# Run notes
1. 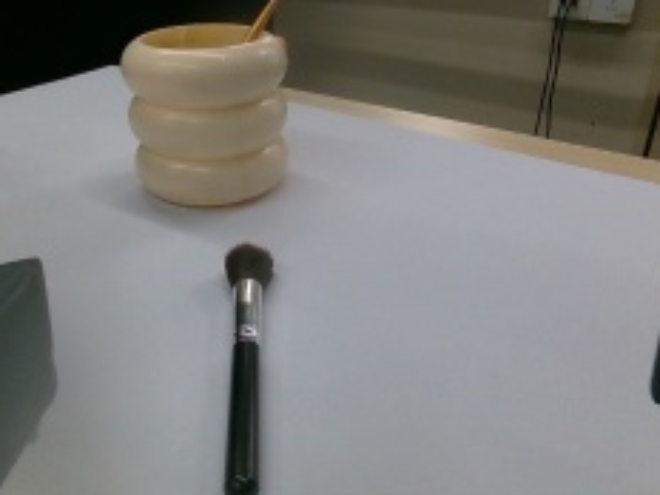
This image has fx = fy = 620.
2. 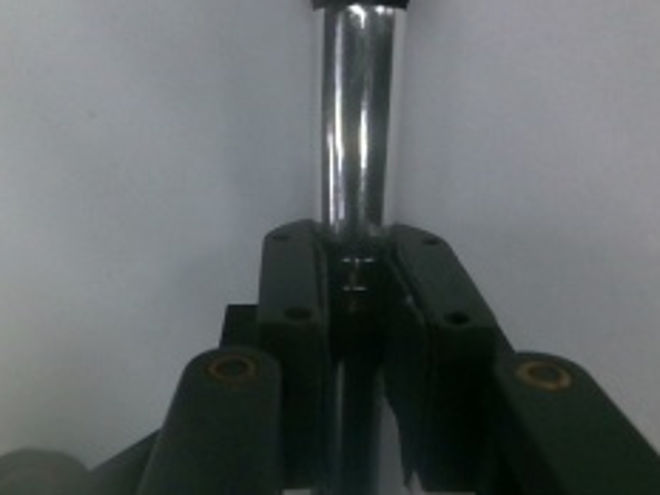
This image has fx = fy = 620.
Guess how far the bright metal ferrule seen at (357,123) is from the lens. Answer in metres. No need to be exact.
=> 0.08 m
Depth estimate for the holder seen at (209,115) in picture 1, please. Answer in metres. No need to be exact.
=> 0.36 m
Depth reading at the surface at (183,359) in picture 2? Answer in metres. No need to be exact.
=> 0.11 m
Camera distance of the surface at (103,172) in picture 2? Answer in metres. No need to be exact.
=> 0.11 m
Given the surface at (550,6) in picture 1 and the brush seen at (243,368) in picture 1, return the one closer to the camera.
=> the brush seen at (243,368) in picture 1
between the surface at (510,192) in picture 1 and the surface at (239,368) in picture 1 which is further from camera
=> the surface at (510,192) in picture 1
